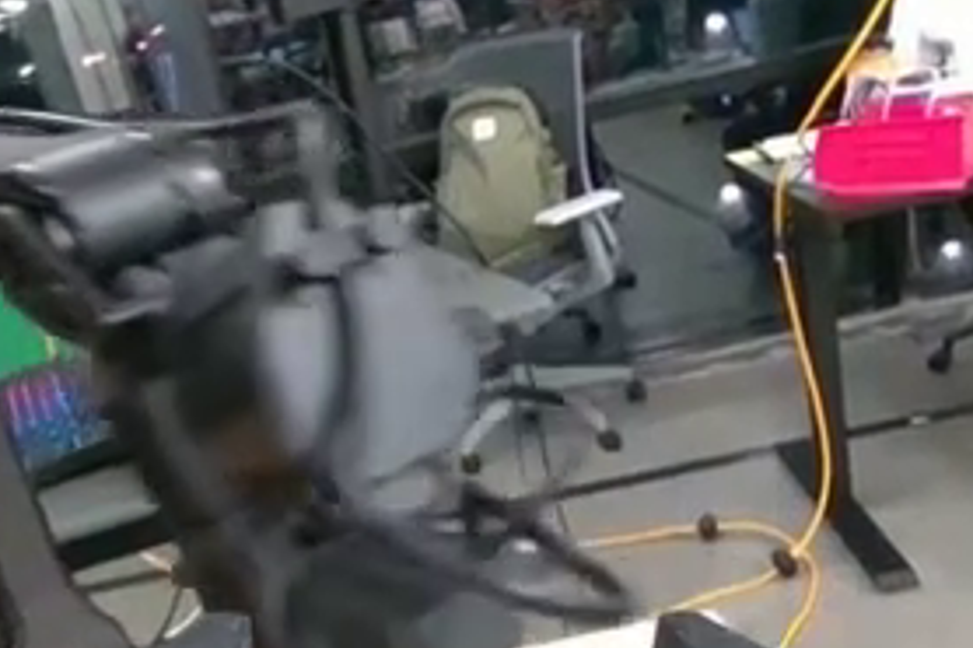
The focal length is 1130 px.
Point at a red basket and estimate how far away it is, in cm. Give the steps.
Location: (918, 148)
Opposite edges: (902, 98), (907, 193)
Size in pixels = √((907 − 902)² + (193 − 98)²) = 95 px
Actual size ≈ 18.5 cm
Distance from the camera = focal length × actual size ÷ size in pixels = 1130 × 18.5 ÷ 95 = 220.1 cm
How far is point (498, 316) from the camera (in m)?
1.17
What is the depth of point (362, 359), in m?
0.30
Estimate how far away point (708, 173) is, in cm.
370.7
